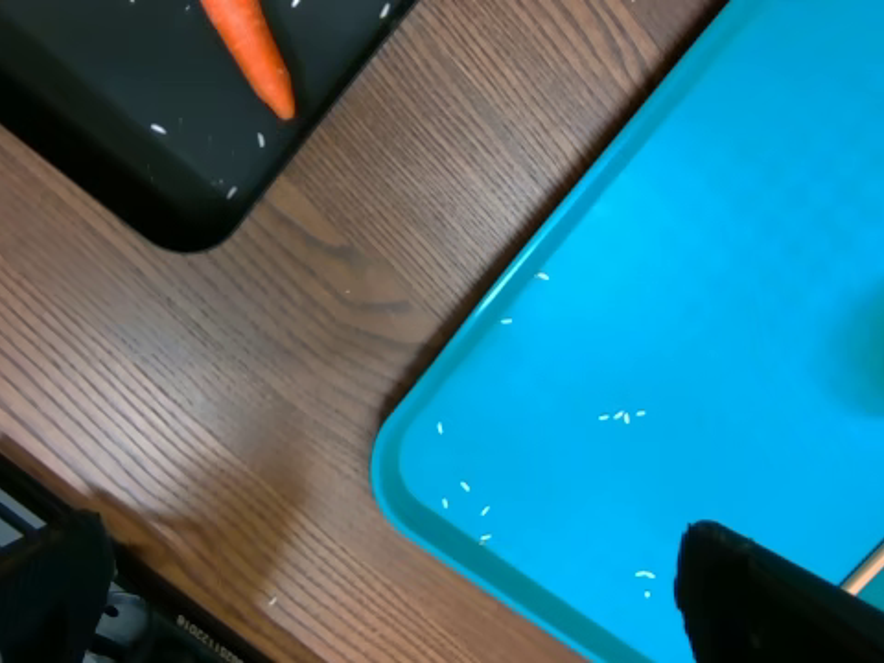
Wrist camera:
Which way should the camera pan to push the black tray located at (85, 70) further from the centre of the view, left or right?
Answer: right
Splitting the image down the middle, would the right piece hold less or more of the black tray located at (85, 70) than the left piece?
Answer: less
